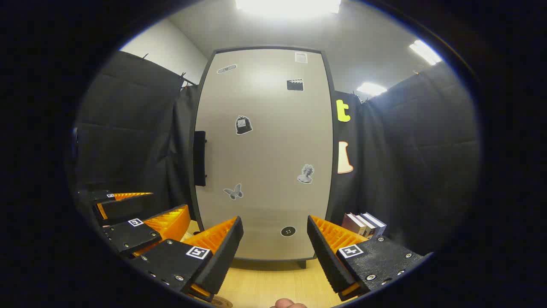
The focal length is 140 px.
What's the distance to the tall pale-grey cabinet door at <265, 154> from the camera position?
Close to 33.0 centimeters.
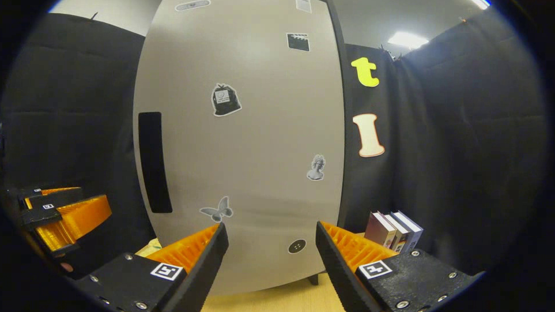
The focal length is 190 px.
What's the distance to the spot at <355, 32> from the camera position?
Close to 112.1 centimeters.
